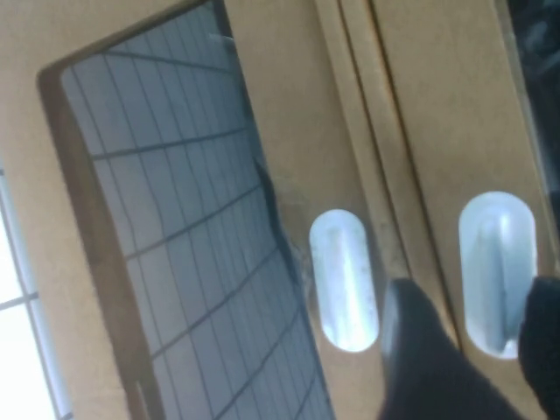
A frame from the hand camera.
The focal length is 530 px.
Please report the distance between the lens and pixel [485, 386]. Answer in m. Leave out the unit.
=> 0.075
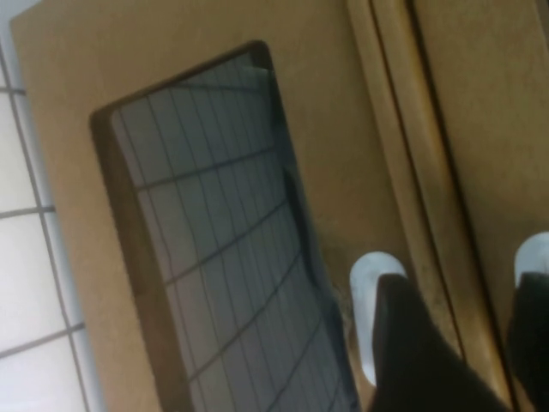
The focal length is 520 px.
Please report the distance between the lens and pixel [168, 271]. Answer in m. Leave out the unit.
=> 0.200
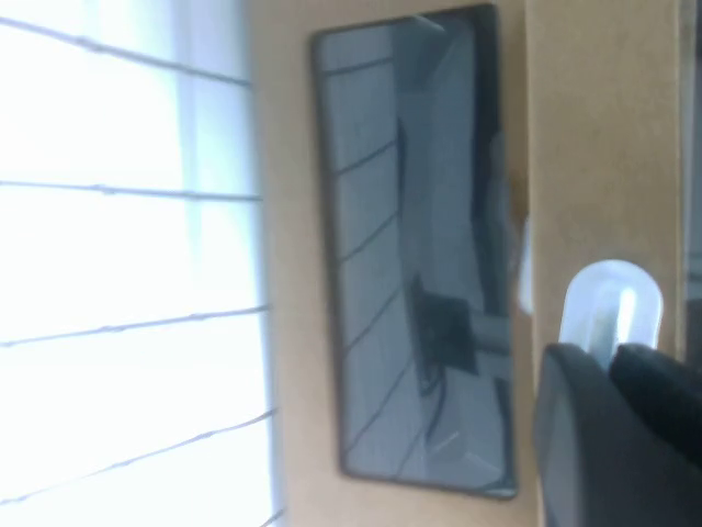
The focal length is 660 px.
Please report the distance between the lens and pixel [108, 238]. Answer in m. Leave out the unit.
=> 0.235
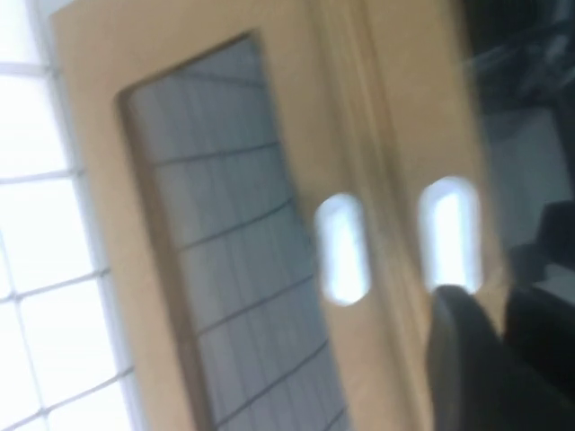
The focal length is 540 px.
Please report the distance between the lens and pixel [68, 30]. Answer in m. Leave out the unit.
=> 0.268
